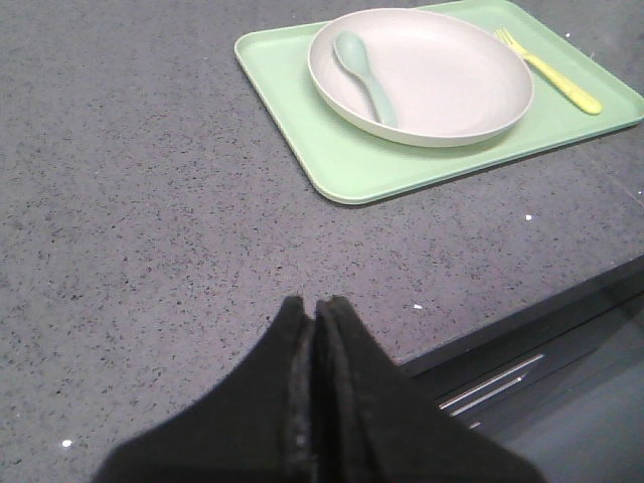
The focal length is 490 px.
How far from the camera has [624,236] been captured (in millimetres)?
401

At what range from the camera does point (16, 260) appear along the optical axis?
1.119 feet

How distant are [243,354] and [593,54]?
53.7 cm

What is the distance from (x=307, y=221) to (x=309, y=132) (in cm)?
10.6

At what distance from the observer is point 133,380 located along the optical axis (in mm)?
293

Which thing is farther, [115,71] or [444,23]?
[444,23]

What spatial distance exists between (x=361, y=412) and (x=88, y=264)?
1.048 ft

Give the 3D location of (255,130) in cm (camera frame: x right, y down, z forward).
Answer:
(-6.2, -8.1, 45.1)

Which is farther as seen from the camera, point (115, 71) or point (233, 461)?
point (115, 71)

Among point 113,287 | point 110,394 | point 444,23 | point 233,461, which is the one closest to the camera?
point 233,461

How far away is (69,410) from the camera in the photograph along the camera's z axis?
0.280 metres

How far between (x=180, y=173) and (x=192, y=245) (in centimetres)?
7.6

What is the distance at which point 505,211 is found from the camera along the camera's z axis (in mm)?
410

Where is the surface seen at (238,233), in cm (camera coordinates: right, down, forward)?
(-6.3, 1.1, 37.2)

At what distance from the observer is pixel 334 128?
1.500 ft

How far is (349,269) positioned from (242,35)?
0.331m

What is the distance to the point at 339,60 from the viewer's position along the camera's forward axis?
511 millimetres

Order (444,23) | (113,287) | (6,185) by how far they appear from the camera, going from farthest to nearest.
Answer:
(444,23)
(6,185)
(113,287)

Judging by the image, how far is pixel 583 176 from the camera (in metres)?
0.445

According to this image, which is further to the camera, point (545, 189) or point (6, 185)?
point (545, 189)

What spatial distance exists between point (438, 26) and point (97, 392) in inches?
19.51

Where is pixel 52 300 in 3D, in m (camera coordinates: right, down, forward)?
(-0.175, 0.053, 0.323)

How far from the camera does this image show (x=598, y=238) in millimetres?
398
